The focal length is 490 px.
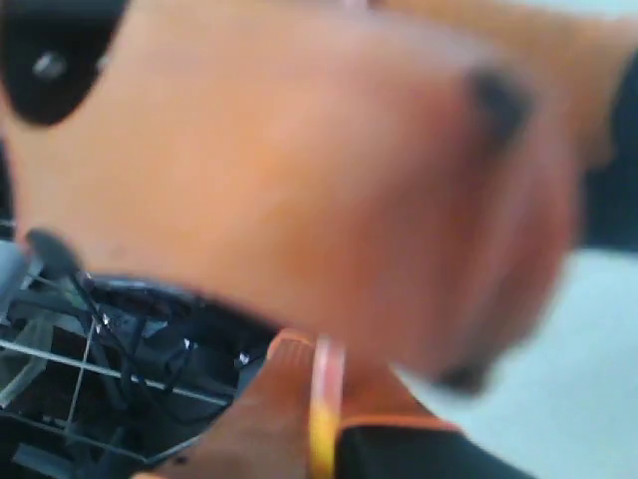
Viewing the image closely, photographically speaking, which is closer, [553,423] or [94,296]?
[553,423]

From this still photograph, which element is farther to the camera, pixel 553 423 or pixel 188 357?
pixel 188 357

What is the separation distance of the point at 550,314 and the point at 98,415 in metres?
1.993

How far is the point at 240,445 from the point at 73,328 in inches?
103.54

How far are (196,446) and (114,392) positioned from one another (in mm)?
2216

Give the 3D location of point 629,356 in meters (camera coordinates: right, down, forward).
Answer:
(0.175, 0.077, 0.278)

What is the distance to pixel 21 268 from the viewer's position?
1355mm

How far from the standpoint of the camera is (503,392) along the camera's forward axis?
31.2cm

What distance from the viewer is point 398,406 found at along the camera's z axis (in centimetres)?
7.8

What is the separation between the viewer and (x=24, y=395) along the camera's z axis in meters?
1.890

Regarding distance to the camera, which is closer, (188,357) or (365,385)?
(365,385)

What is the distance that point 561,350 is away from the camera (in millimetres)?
303

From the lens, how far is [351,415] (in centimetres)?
7.5

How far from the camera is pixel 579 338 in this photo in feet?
0.984

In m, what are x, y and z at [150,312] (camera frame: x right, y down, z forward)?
(-0.129, 0.072, 0.380)

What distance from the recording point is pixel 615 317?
293 mm
